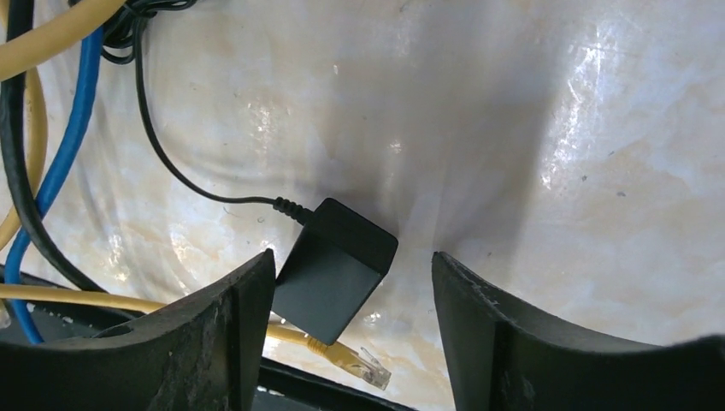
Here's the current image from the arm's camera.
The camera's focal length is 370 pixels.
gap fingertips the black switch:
0.017m
